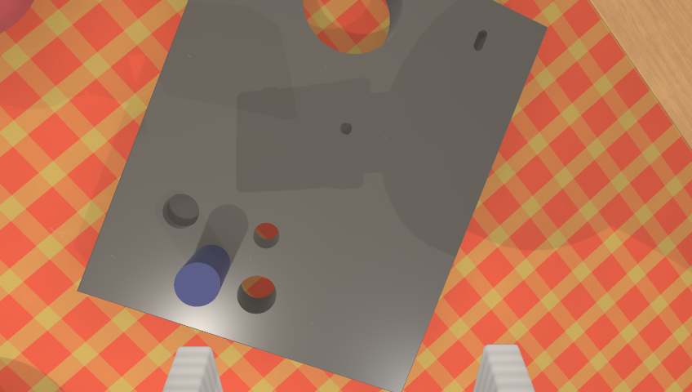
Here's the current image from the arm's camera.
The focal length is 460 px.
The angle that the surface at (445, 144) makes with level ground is 0 degrees.
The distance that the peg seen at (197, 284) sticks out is 3.8 centimeters.
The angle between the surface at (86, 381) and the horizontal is 0 degrees.
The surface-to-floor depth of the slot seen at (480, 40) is 0.8 centimeters.
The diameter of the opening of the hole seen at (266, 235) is 1.3 centimeters.
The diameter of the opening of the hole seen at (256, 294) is 1.9 centimeters.
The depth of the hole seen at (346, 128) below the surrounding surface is 0.3 centimeters.
